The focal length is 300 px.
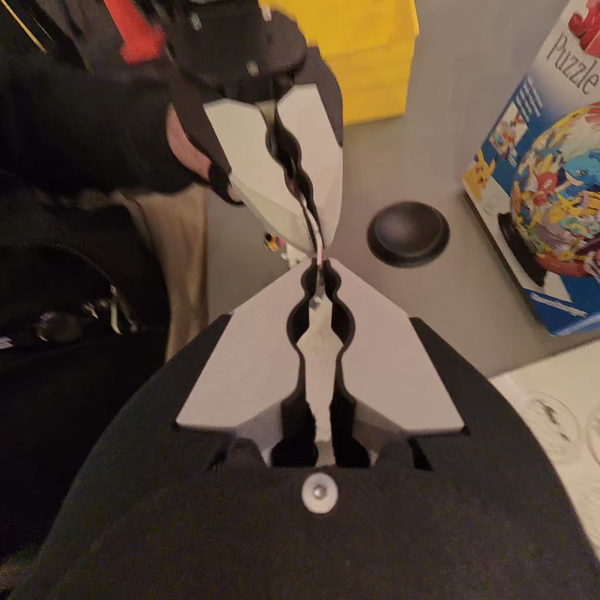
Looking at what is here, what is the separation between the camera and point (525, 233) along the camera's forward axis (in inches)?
9.79

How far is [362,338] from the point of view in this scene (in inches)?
3.38

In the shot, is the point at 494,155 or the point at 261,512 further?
the point at 494,155

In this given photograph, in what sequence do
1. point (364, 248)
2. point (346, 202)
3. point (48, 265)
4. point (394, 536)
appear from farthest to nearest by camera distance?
point (346, 202) → point (364, 248) → point (48, 265) → point (394, 536)

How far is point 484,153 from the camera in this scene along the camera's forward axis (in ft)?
0.926

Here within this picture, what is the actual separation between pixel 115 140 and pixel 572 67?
0.389m

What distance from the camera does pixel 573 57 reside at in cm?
18.9

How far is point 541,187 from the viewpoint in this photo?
0.227 metres

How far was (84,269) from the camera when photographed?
0.289m

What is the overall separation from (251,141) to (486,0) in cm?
63.4

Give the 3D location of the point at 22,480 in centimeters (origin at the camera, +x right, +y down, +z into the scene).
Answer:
(-19.5, 12.7, 22.9)

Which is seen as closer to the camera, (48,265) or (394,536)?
(394,536)

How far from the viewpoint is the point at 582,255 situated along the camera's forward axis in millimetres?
203

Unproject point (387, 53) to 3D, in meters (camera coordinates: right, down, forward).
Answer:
(0.104, -0.290, 0.331)

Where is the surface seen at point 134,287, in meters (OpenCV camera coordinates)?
(-0.171, -0.014, 0.323)

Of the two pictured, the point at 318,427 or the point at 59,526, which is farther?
the point at 318,427

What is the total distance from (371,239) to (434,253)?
0.232ft

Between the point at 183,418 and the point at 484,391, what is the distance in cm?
7.0

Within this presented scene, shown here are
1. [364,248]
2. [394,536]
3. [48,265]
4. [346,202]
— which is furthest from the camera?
[346,202]

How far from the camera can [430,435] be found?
62mm

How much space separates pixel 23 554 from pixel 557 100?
0.546 m

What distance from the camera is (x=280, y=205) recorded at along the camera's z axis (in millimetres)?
145

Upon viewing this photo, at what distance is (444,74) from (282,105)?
419 millimetres
